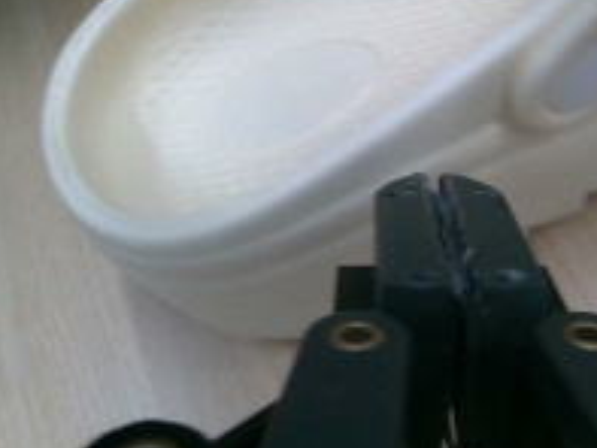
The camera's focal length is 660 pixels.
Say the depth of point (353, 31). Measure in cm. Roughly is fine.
Depth: 17 centimetres.
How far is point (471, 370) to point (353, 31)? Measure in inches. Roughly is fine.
My estimate is 5 inches.
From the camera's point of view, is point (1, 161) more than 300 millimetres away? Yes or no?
No
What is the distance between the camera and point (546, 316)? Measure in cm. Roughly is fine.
I'd estimate 7 centimetres.
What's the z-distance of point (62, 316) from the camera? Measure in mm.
About 181 millimetres from the camera.
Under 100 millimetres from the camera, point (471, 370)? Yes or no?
Yes
